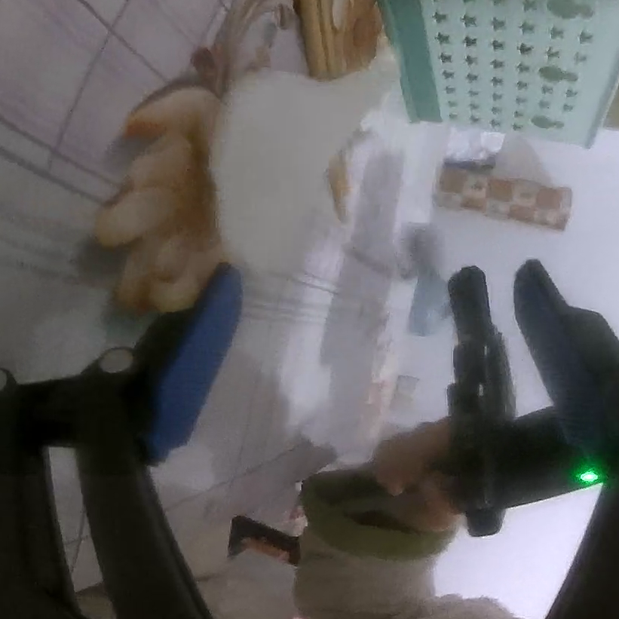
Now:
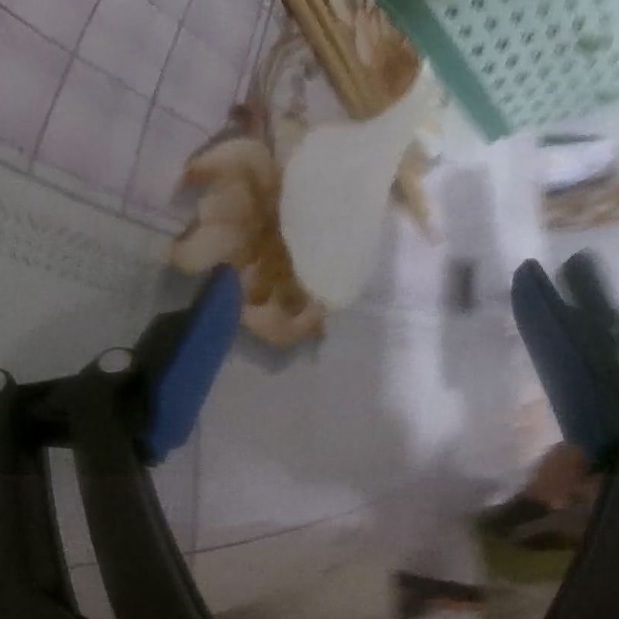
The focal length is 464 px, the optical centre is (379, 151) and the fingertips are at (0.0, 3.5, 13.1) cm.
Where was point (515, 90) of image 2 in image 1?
[461, 85]
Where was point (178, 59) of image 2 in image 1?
out of view
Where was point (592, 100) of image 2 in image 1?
[530, 120]
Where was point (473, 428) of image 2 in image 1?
[332, 404]
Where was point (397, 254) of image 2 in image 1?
[310, 230]
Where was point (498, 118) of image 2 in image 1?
[433, 104]
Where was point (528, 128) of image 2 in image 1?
[456, 121]
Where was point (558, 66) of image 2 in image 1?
[513, 80]
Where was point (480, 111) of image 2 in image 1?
[419, 91]
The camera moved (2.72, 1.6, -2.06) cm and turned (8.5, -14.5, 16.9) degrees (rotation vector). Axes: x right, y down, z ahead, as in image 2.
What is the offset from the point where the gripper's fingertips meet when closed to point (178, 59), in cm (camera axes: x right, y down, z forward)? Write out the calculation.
Same point in image 1: out of view, so can't triangulate
Depth: about 13.1 cm
Right of the camera: about -6.2 cm
Down from the camera: about -2.8 cm
Offset = (right, down, depth) - fingertips = (-6.2, -2.8, 13.1) - (0.0, 3.5, 13.1) = (-6.2, -6.3, 0.0) cm
Would the fingertips close on that exact spot? no
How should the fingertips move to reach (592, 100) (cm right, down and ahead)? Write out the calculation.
Same point in image 1: (530, 120)
Lens distortion: too large to triangulate
Depth: about 30.6 cm
Right of the camera: about 15.3 cm
Down from the camera: about -3.6 cm
Offset = (right, down, depth) - fingertips = (15.3, -3.6, 30.6) - (0.0, 3.5, 13.1) = (15.3, -7.1, 17.5) cm
Would the fingertips close on that exact spot? no
